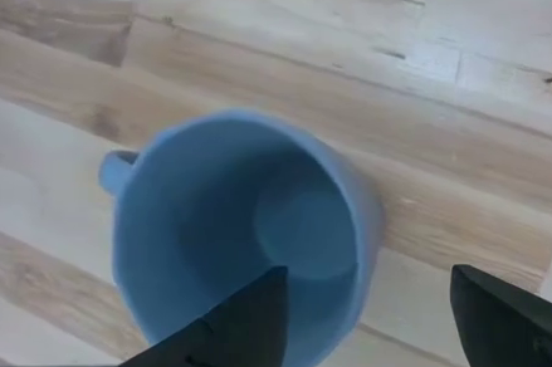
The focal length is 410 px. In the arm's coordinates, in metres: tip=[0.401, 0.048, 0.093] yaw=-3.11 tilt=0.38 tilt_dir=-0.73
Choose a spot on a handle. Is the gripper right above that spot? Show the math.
Handle: pixel (118, 161)
Where the gripper would land: (409, 226)
Offset right in the picture ≈ -0.103 m
Offset up in the picture ≈ 0.032 m
Picture right, in the arm's axes = (cos(yaw), sin(yaw)) = (cos(-3.11), sin(-3.11)) = (-1.000, -0.032)
Picture up, in the arm's axes = (-sin(yaw), cos(yaw)) = (0.032, -1.000)
Move = offset right × picture right + offset up × picture up = -0.103 × (-1.000, -0.032) + 0.032 × (0.032, -1.000) = (0.104, -0.029) m
Target = tip + move = (0.401, 0.048) + (0.104, -0.029) = (0.505, 0.019) m
Length of the move = √(0.104² + (-0.029)²) = 0.108 m
Lined up (within 0.02 m)? 0.108 ≥ 0.02, so no
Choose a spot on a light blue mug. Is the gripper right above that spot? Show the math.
Light blue mug: pixel (244, 200)
Where the gripper would land: (409, 226)
Offset right in the picture ≈ -0.081 m
Offset up in the picture ≈ 0.014 m
Picture right, in the arm's axes = (cos(yaw), sin(yaw)) = (cos(-3.11), sin(-3.11)) = (-1.000, -0.032)
Picture up, in the arm's axes = (-sin(yaw), cos(yaw)) = (0.032, -1.000)
Move = offset right × picture right + offset up × picture up = -0.081 × (-1.000, -0.032) + 0.014 × (0.032, -1.000) = (0.081, -0.011) m
Target = tip + move = (0.401, 0.048) + (0.081, -0.011) = (0.482, 0.037) m
Length of the move = √(0.081² + (-0.011)²) = 0.082 m
Lined up (within 0.02 m)? 0.082 ≥ 0.02, so no
